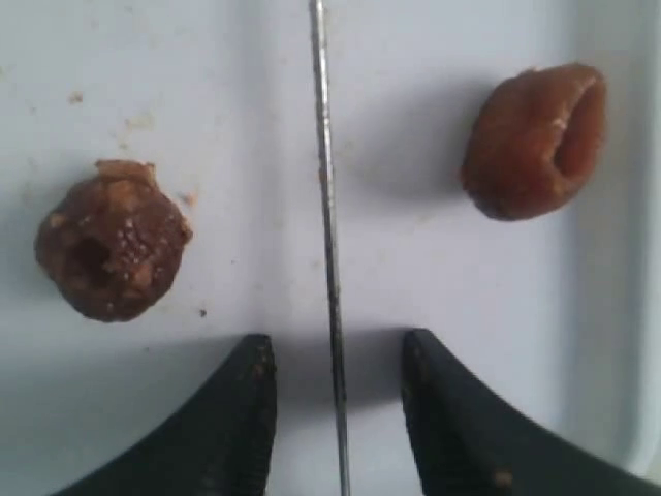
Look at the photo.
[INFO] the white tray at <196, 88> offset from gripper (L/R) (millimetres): 28 left
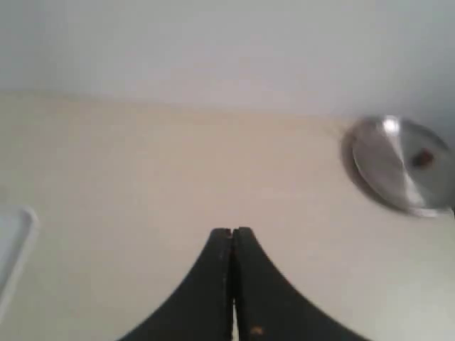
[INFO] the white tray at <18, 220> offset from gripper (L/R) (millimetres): 258 left
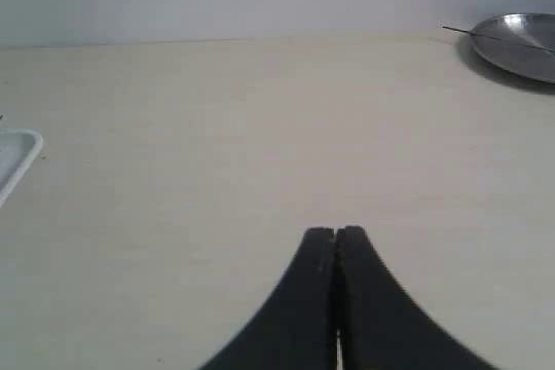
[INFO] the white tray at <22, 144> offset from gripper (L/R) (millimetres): 276 left
